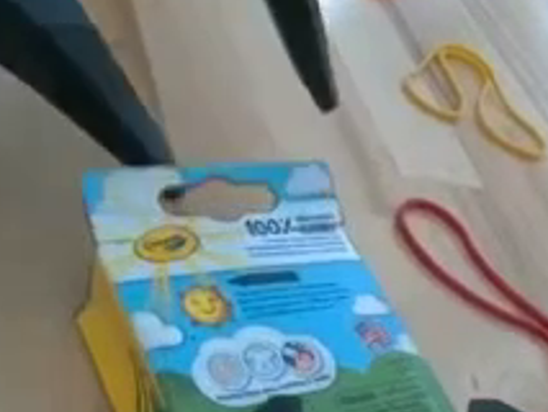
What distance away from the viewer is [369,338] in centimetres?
19.6

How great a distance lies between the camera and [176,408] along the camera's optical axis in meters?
0.166

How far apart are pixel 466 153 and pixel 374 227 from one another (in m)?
0.088

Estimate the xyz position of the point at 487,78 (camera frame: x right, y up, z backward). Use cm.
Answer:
(10.6, 6.2, -41.4)

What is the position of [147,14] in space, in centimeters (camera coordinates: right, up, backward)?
(-4.8, 7.3, -33.1)

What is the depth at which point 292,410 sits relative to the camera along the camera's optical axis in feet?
0.318

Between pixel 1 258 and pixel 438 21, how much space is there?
0.992 feet

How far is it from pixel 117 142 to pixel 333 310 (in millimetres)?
68

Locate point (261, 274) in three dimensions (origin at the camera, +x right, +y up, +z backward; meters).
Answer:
(-0.003, -0.016, -0.197)

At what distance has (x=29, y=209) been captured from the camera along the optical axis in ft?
0.750

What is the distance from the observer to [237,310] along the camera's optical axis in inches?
7.34

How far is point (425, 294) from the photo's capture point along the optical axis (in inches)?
10.52

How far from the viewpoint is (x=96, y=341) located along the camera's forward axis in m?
0.194

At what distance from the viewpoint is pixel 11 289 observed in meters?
0.206

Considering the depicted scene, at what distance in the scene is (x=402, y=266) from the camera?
0.274m
